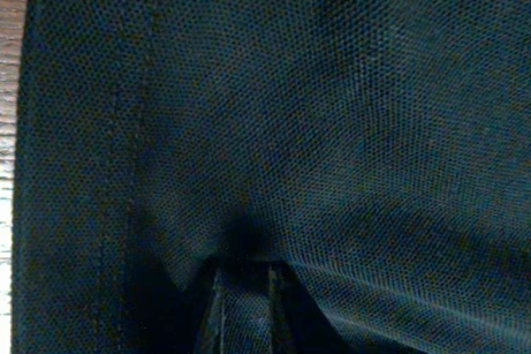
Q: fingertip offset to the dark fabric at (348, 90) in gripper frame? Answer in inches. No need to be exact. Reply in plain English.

To get to the dark fabric: 1 in to the right, 2 in up and 0 in forward.

